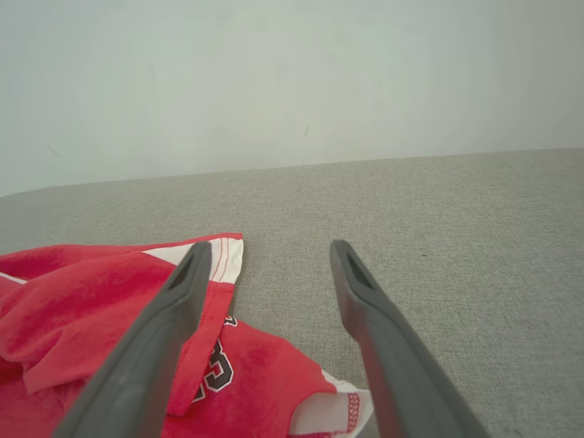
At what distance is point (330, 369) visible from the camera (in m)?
0.162

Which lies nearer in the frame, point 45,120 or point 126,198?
point 126,198

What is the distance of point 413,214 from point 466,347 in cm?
12.4

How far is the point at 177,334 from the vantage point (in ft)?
0.246

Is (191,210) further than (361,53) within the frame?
No

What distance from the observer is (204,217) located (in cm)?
30.0

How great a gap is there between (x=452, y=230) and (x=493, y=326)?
0.086 m

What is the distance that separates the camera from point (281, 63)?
0.471 meters

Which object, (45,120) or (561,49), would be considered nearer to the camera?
(561,49)

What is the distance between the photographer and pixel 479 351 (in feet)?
0.524

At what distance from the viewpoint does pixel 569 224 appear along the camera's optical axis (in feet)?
0.752

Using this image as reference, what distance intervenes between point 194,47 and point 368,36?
0.272 metres

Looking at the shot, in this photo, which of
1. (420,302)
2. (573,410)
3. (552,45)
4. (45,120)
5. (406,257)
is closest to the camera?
(573,410)

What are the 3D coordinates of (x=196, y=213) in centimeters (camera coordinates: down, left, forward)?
(-0.6, 10.0, 31.0)

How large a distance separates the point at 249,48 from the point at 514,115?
0.427m

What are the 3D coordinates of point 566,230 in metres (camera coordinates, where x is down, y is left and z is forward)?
(0.009, -0.204, 0.224)

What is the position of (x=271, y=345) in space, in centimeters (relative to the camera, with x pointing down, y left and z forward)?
(6.8, 1.1, 16.0)

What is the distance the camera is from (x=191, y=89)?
511 millimetres

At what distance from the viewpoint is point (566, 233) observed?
0.222 meters

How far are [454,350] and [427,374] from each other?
0.397 feet

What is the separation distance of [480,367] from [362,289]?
0.381 feet

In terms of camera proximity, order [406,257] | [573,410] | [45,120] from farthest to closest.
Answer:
[45,120]
[406,257]
[573,410]

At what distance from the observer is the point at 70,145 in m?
0.605
